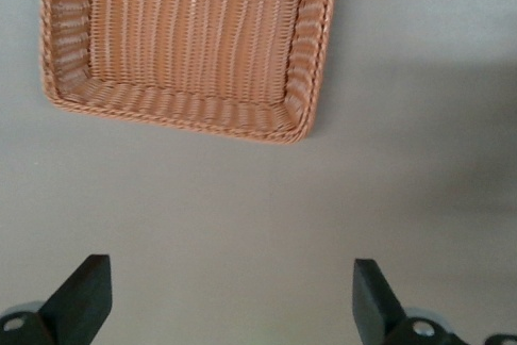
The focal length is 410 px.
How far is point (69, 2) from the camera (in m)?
0.520
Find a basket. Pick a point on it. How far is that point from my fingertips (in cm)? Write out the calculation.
Where the fingertips would meet: pixel (232, 280), depth ≈ 16.4 cm
Basket: pixel (187, 23), depth ≈ 55.0 cm
Ahead = object depth − fingertip depth = 55.0 − 16.4 = 38.6 cm
Right of the fingertips ≈ -8.4 cm
Down from the fingertips ≈ -19.7 cm
Straight-line distance = √(ahead² + right² + down²) = √(38.6² + (-8.4)² + (-19.7)²) = 44.1 cm
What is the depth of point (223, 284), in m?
0.641
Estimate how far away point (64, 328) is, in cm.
11.6
